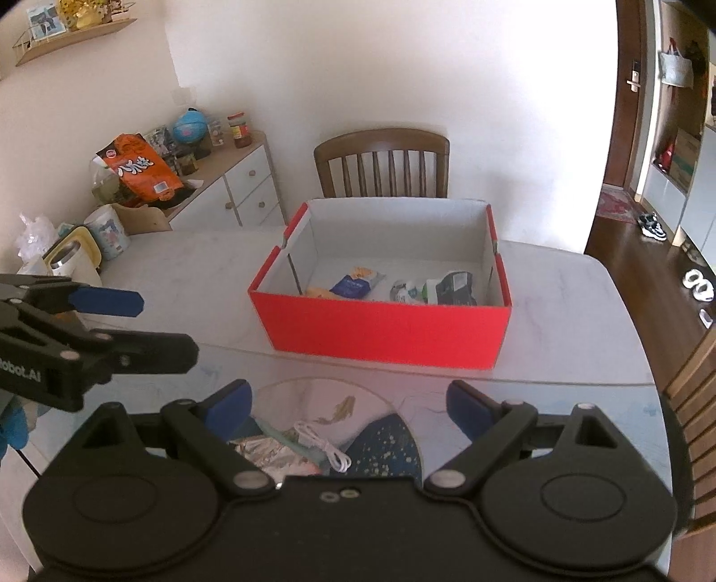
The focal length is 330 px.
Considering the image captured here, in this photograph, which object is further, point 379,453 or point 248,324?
point 248,324

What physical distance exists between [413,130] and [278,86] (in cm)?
51.5

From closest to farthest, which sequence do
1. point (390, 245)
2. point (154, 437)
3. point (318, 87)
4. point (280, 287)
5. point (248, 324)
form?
point (154, 437) → point (280, 287) → point (248, 324) → point (390, 245) → point (318, 87)

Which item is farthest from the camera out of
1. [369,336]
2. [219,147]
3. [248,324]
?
[219,147]

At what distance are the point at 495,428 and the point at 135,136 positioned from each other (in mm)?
855

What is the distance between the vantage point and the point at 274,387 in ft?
1.280

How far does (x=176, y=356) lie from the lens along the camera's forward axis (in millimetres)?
136

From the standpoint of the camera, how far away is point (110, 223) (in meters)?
0.667

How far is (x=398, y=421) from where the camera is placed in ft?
1.116

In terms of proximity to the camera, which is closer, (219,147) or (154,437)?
(154,437)

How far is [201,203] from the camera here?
2.835 ft

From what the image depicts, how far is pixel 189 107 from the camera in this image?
106.7 cm

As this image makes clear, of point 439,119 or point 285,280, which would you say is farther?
point 439,119

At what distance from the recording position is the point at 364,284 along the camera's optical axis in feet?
1.554

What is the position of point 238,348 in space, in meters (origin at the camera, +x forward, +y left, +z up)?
(0.443, 0.165, -0.063)

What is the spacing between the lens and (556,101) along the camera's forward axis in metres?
0.764

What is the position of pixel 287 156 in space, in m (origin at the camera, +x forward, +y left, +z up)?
(1.195, 0.269, 0.579)

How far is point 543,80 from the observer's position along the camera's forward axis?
73.3 cm

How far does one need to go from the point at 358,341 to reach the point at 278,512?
0.327 meters

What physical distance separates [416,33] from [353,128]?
1.361 ft

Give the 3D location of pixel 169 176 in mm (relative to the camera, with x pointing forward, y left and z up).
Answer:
(720, 486, 333)

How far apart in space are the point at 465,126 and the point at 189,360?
3.611 ft

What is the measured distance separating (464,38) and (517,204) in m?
0.627
